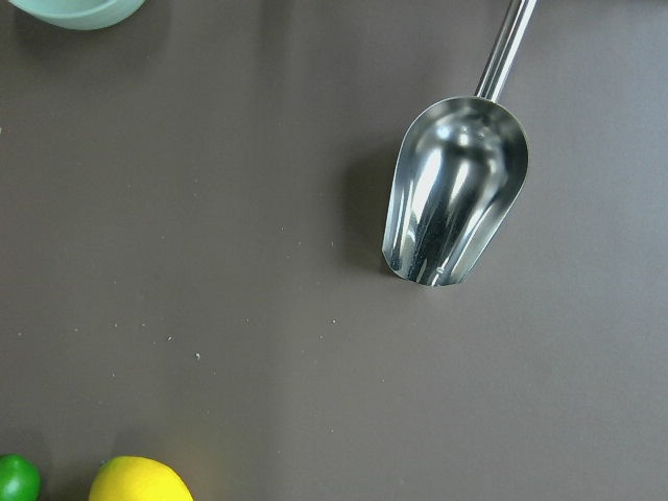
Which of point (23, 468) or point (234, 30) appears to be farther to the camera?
point (234, 30)

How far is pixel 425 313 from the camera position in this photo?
0.398 metres

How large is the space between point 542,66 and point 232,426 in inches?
15.76

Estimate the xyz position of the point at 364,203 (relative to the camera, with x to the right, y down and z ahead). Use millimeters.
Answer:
(25, -39, 405)

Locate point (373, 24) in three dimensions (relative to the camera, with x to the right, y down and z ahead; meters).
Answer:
(0.033, -0.195, 0.418)

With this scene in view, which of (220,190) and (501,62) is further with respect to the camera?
(220,190)

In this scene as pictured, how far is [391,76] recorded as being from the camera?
414 millimetres

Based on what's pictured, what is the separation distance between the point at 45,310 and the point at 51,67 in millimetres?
208

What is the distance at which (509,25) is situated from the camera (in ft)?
1.204

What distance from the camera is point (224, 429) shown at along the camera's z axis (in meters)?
0.389

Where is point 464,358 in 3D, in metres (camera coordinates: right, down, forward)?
(0.106, 0.090, 0.396)

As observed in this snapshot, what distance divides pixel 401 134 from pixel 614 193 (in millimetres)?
187

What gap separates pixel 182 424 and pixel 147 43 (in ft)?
1.056

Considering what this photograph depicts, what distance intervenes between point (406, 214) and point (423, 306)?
0.256 ft

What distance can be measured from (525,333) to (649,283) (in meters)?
0.113

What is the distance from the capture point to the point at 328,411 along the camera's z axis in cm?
39.1

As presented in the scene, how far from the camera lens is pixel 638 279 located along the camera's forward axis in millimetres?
402

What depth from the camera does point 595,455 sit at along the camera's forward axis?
1.279 feet

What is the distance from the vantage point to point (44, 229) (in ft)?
1.317

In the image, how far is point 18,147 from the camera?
40.7 centimetres

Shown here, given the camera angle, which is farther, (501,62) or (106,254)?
(106,254)
